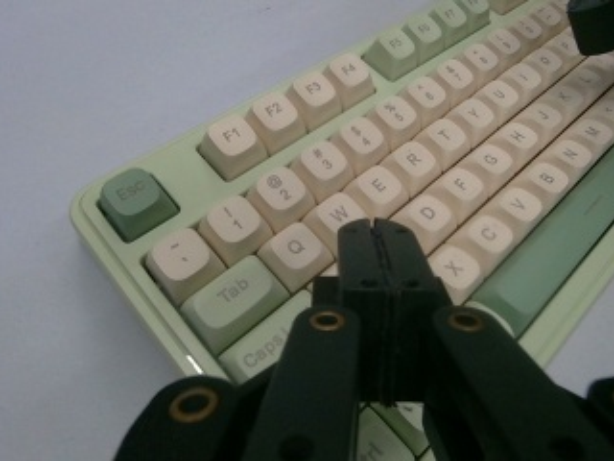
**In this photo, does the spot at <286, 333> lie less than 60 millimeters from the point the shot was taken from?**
nope

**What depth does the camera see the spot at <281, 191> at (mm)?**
138 millimeters

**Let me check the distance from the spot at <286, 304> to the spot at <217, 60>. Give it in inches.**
6.3 inches

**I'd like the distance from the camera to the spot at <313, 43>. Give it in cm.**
23.7 centimeters

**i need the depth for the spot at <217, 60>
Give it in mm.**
227 millimeters

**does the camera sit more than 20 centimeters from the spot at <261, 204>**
nope

